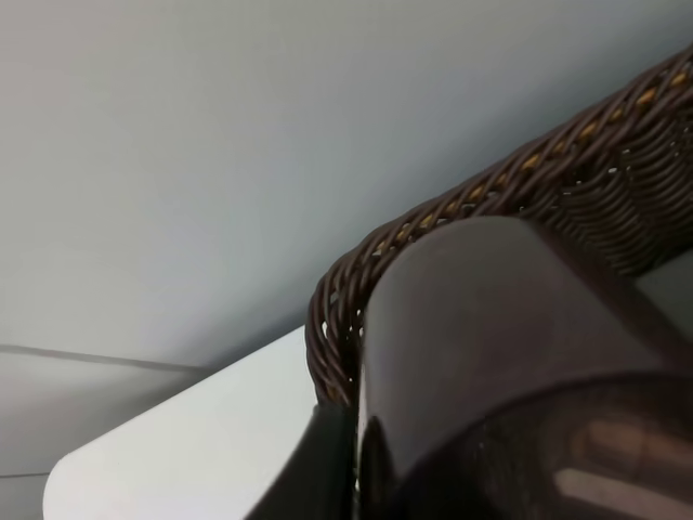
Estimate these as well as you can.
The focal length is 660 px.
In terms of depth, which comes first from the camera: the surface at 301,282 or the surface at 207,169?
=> The surface at 207,169.
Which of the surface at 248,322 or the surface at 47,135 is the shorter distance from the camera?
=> The surface at 47,135.
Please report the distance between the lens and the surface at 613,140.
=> 214 millimeters.
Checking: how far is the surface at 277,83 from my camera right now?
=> 228 millimeters.
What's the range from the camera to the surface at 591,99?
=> 287 millimeters.
